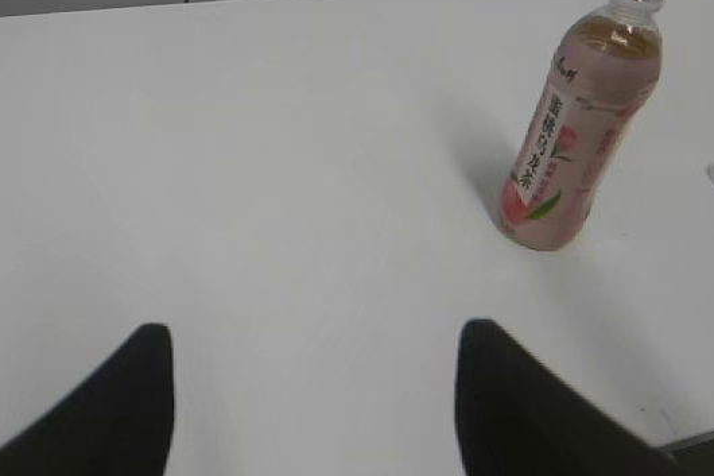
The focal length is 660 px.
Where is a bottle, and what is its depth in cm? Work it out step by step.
Position in the image: (578, 124)
Edges: (544, 84), (626, 126)
Span in the image = √((626 − 544)² + (126 − 84)²) = 92 px
Physical span ≈ 5.8 cm
Depth = focal length × physical span / span in the image = 660 × 5.8 / 92 = 41.6 cm
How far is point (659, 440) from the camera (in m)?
0.39
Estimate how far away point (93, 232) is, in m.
0.48
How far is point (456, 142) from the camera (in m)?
0.58
